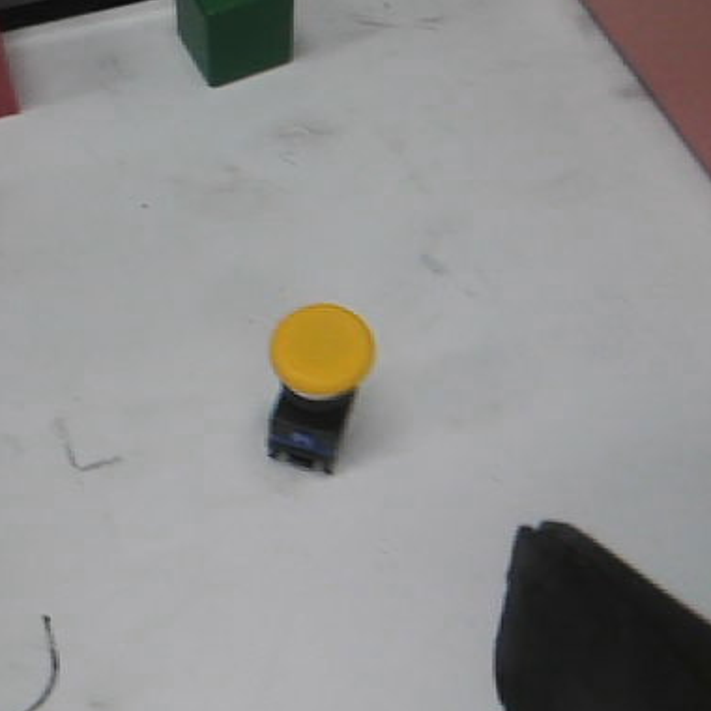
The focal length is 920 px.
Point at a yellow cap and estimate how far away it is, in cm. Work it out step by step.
Position in the image: (324, 348)
Edges: (272, 349), (373, 349)
Size in the image = 373 - 272 = 101 px
Real size ~ 3.6 cm
Distance = focal length * real size / size in the image = 920 * 3.6 / 101 = 32.8 cm
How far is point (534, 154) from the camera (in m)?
0.47
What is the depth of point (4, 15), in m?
0.52
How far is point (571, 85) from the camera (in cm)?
49.5
